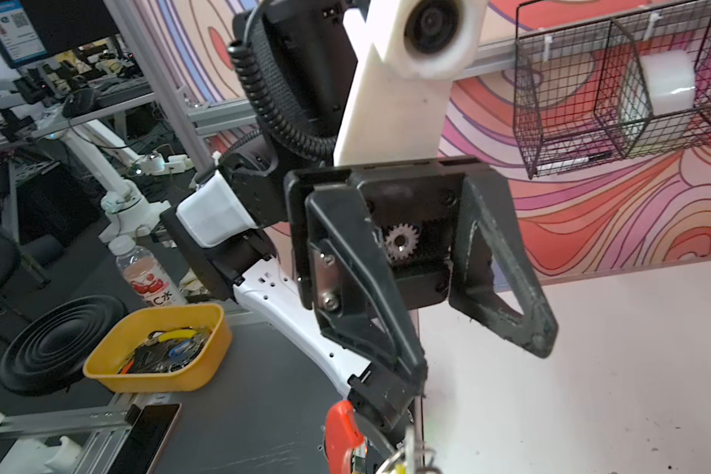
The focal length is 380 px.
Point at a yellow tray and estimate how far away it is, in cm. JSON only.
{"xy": [147, 321], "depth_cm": 78.0}
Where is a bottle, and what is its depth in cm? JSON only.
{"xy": [139, 266], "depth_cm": 75.8}
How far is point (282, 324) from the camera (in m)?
0.479
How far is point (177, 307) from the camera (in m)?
0.769
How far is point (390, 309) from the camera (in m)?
0.129
